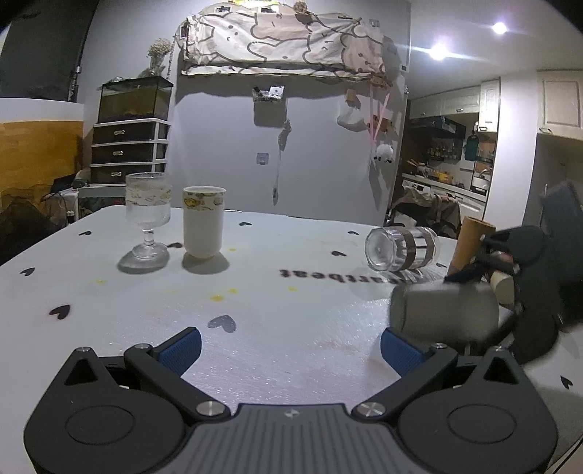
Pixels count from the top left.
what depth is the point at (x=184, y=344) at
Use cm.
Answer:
11.1 cm
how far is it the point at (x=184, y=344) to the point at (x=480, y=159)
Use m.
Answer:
2.441 m
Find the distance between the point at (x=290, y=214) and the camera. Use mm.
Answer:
1291 mm
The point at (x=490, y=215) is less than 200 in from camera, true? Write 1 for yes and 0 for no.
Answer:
1
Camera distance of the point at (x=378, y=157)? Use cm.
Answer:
116.2 cm
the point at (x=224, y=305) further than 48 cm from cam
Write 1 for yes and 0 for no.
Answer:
0
